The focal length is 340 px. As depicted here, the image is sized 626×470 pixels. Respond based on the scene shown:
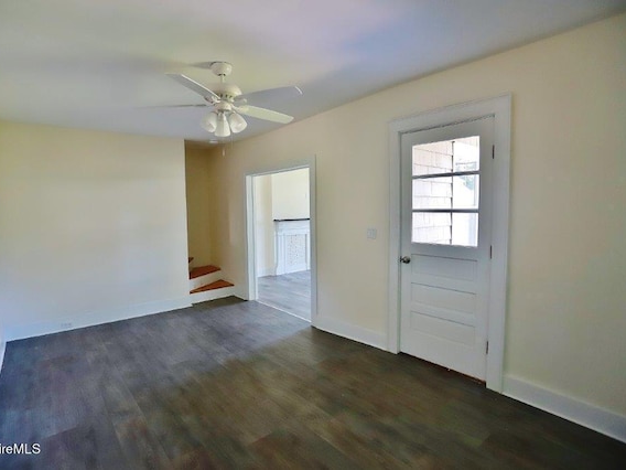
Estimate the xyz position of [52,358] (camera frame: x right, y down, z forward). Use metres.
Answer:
(-2.67, 1.26, 3.38)

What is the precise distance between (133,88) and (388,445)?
3.36 metres

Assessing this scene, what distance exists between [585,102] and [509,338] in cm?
169

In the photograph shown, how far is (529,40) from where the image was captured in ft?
7.52

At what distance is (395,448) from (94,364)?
288 centimetres

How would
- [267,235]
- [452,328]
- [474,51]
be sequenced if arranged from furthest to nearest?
[267,235]
[452,328]
[474,51]

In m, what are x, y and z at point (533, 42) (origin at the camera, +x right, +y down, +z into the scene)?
(1.50, -1.31, 2.33)

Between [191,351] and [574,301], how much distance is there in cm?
335

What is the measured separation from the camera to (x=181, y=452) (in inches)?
80.1

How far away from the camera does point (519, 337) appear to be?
2.54 m

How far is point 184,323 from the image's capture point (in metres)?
4.36

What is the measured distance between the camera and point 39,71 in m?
2.47

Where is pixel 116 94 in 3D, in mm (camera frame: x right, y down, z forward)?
(-1779, -1269, 2995)

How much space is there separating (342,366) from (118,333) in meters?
2.79

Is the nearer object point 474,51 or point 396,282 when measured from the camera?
point 474,51

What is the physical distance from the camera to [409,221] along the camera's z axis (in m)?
3.18

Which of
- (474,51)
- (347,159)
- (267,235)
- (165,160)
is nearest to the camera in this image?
(474,51)

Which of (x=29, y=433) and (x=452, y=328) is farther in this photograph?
(x=452, y=328)

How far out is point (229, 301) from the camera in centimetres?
536

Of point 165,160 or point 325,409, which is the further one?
point 165,160

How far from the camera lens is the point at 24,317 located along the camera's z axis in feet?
12.8

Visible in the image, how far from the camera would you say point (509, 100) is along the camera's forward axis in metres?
2.48

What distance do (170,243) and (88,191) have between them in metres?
1.24
